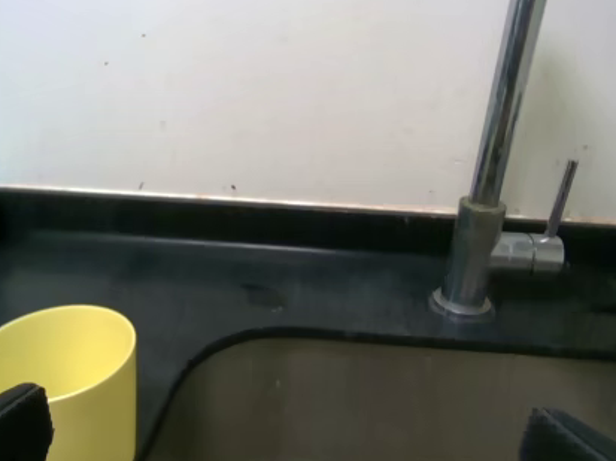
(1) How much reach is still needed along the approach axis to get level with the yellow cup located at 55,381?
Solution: About 0.133 m
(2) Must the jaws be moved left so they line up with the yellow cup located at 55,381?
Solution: Yes
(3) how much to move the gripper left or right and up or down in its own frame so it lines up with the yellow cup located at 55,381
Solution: 0.134 m to the left; 0.124 m down
